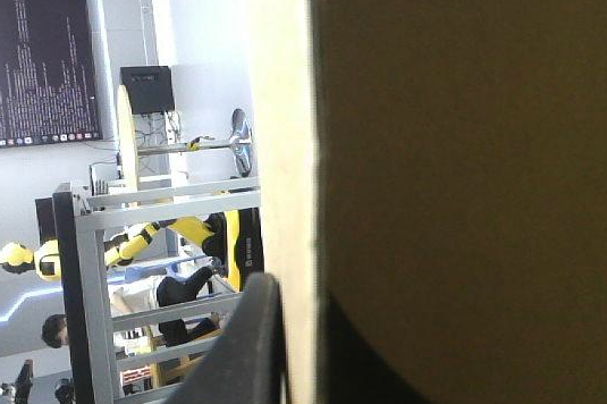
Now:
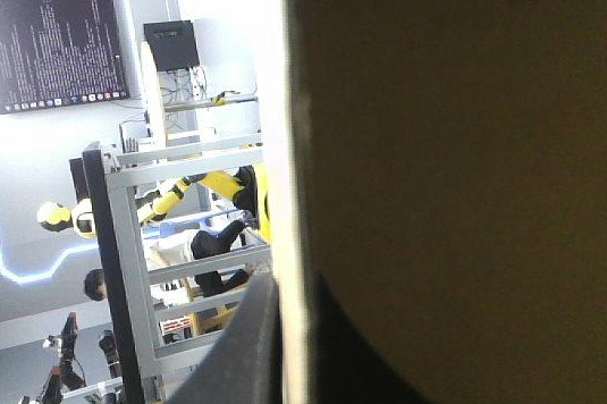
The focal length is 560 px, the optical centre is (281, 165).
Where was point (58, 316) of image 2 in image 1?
[13, 362]
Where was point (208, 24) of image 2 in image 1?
[186, 70]
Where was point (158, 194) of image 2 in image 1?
[125, 238]
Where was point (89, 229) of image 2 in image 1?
[51, 272]
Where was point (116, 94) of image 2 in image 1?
[88, 135]
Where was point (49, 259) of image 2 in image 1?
[6, 302]
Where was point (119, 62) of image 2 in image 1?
[94, 104]
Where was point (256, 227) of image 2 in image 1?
[225, 275]
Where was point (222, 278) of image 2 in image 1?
[187, 327]
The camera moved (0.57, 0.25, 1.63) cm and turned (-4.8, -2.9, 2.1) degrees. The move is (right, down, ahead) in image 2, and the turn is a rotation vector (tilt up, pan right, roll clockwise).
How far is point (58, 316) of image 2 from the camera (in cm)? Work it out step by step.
Same point in image 1: (13, 362)
Lens distortion: small
With the camera's turn undone = (13, 362) rotated by (4.8, 2.9, -2.1) degrees = (59, 316)
Disparity in x = 59 - 58 = 1 px, too small to triangulate
Depth ≈ 570.9 cm
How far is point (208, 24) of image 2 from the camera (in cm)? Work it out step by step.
Same point in image 1: (186, 70)
Lens distortion: small
With the camera's turn undone = (186, 70) rotated by (4.8, 2.9, -2.1) degrees = (209, 25)
Disparity in x = 209 - 208 = 1 px, too small to triangulate
Depth ≈ 493.4 cm
